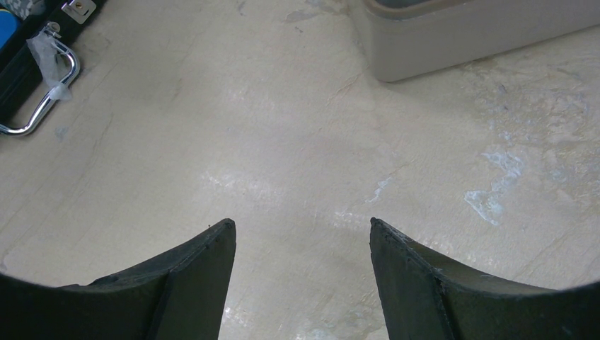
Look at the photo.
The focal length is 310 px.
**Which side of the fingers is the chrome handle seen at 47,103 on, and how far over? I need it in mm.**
left: 273

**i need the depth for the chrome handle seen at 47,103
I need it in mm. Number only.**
323

